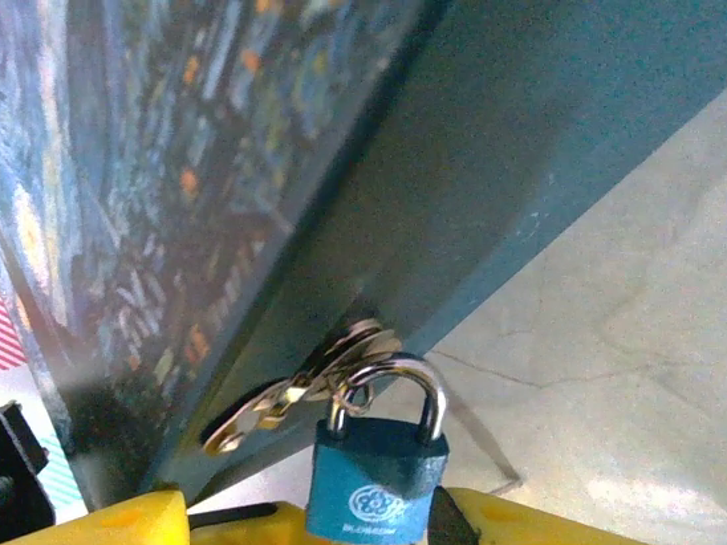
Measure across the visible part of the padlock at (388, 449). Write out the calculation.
Actual size ≈ 2.2 cm
Endpoints: (316, 442), (446, 456)
Size in pixels = sqrt((446 - 316)^2 + (456 - 442)^2) = 131 px
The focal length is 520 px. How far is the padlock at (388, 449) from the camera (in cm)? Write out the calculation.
Depth = focal length * actual size / size in pixels = 520 * 2.2 / 131 = 8.7 cm
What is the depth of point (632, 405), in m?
0.096
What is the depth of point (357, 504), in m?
0.089
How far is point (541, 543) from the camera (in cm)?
7.0
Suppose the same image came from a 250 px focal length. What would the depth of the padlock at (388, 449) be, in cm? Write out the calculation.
Depth = focal length * actual size / size in pixels = 250 * 2.2 / 131 = 4.2 cm
